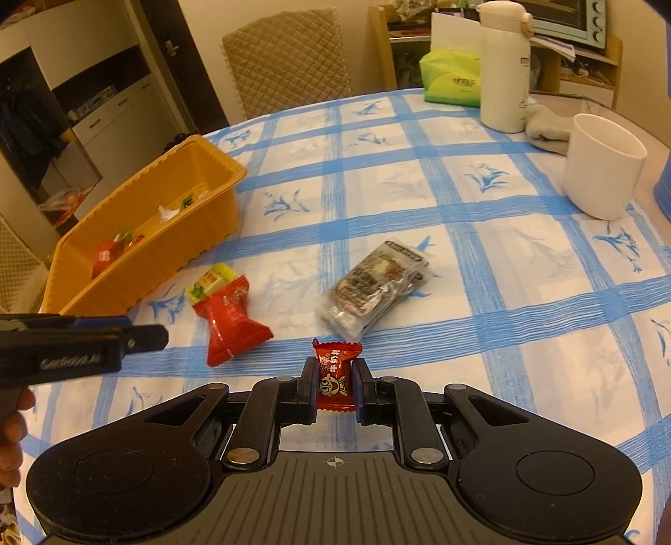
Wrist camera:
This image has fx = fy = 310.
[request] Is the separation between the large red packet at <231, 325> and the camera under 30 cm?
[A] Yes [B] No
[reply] A
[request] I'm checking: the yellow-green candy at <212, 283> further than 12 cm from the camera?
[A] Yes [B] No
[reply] A
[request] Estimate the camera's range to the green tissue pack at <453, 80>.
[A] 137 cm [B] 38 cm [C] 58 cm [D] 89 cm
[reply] B
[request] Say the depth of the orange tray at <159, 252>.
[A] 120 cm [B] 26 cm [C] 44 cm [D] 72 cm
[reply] B
